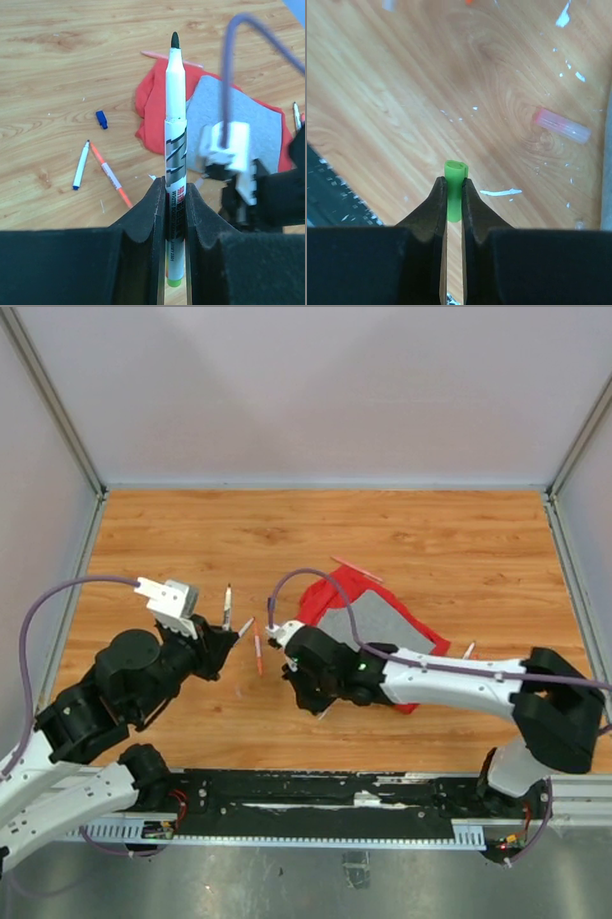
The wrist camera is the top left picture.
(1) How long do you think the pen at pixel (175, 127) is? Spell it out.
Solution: Five inches
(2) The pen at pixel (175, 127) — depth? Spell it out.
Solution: Four inches
